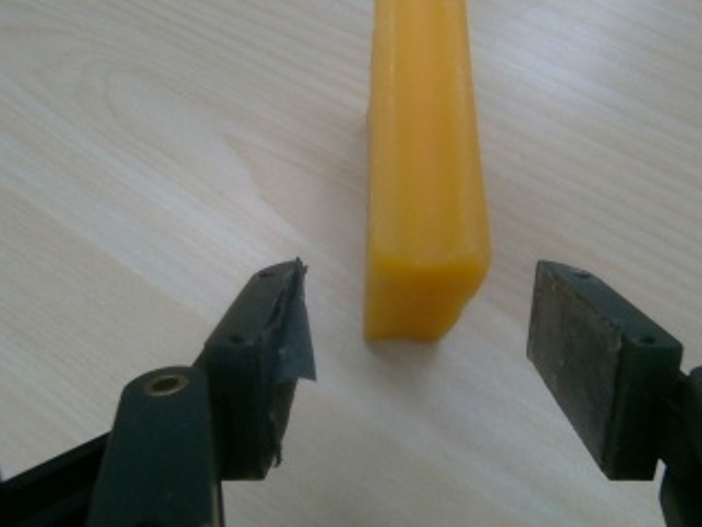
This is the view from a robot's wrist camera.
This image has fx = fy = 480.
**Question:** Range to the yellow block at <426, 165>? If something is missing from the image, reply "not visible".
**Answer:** 4.6 inches

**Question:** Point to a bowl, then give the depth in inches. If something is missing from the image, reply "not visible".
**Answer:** not visible

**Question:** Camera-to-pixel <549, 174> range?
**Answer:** 7.8 inches

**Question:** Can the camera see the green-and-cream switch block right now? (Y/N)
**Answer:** N

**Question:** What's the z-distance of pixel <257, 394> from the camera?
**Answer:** 2.8 inches

